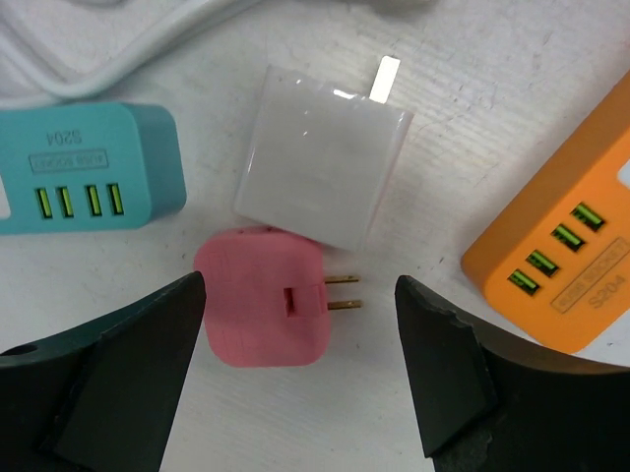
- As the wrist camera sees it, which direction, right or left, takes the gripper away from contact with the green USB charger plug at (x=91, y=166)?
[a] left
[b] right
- b
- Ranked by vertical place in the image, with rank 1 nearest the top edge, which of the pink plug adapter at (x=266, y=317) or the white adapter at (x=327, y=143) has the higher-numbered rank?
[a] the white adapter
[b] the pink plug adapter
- b
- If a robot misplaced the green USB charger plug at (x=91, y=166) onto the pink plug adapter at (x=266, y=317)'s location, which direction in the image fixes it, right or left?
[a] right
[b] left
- b
